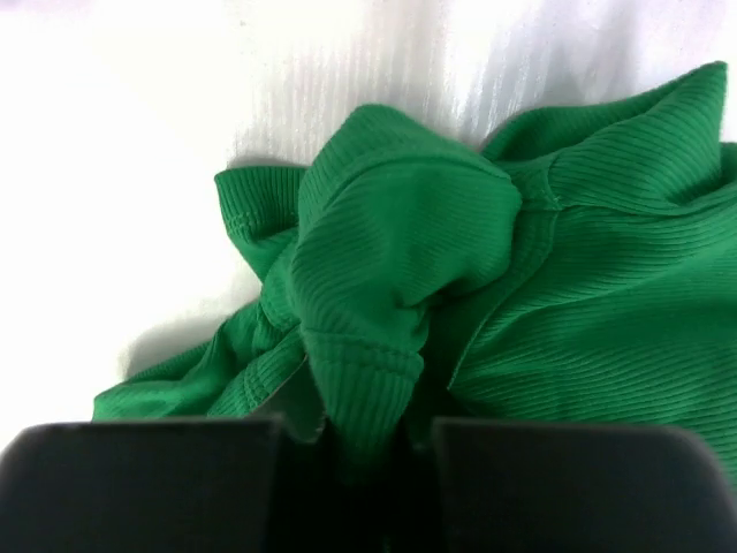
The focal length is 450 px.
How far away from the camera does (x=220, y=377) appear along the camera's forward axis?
13.8 centimetres

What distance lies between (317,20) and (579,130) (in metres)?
0.075

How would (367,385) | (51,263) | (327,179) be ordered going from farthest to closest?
(51,263) → (327,179) → (367,385)

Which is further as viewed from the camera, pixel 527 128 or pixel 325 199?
pixel 527 128

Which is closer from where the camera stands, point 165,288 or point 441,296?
point 441,296

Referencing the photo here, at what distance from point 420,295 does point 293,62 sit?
0.237 ft

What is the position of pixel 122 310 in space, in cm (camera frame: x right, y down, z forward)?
(-8.5, 1.0, 15.2)

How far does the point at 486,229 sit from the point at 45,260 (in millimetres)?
137

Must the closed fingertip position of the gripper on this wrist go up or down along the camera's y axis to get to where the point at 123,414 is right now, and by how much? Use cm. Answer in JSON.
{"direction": "down", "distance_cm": 2.4}

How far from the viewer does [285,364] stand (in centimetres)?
11.7

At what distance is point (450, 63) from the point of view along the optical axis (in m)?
0.122

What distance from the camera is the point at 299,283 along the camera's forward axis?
0.292 feet

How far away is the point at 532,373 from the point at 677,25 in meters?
0.102

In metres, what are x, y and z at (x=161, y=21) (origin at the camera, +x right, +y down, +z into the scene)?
(-0.054, -0.067, 0.114)

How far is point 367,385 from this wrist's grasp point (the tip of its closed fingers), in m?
0.071

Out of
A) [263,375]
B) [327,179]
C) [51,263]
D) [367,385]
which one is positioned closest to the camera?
[367,385]

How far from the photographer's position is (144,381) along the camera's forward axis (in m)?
0.148

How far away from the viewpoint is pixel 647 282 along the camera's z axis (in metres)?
0.107

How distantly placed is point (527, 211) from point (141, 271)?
0.120 metres

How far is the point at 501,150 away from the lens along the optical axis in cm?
12.5

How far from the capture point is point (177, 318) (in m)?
0.155

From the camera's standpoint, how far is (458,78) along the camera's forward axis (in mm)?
124

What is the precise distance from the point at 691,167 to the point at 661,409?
5.6cm

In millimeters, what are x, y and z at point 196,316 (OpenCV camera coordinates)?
(-61, 12, 154)

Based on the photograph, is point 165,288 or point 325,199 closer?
point 325,199

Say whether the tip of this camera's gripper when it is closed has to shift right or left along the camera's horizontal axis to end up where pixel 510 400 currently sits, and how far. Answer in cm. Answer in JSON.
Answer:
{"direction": "right", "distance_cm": 3.4}

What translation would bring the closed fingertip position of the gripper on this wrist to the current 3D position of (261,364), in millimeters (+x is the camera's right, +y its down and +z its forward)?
(-29, 3, -26)
